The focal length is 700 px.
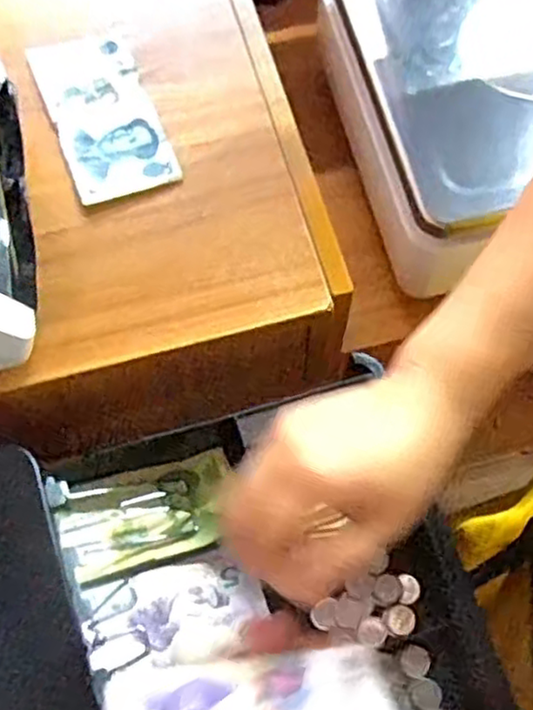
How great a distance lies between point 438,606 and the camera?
422mm

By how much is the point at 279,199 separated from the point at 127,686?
0.324 meters

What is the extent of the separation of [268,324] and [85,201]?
0.496ft

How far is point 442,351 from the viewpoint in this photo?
332 mm

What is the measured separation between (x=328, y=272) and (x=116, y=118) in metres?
0.189

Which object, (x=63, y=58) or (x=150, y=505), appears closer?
(x=150, y=505)

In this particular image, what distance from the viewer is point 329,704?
1.070 feet

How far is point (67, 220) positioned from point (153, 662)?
295 millimetres

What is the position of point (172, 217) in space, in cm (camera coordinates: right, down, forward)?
(-6.3, -9.2, 49.0)

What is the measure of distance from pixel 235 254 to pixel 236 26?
0.196 m

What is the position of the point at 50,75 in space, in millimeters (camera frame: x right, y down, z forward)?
(-152, -196, 530)

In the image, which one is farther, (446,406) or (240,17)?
(240,17)

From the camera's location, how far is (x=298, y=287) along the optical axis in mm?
466

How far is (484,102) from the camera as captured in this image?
0.516 metres

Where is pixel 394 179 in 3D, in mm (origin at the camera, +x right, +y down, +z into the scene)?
(93, -126, 521)

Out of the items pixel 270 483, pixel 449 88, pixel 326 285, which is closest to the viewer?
pixel 270 483

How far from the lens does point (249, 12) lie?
0.565 meters

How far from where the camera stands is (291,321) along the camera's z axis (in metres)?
0.463

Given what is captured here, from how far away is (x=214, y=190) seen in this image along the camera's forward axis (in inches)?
19.54

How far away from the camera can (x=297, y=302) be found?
462mm

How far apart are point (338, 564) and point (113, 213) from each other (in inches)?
11.59

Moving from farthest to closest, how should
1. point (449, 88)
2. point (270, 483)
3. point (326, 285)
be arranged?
point (449, 88)
point (326, 285)
point (270, 483)

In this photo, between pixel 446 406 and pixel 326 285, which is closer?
pixel 446 406
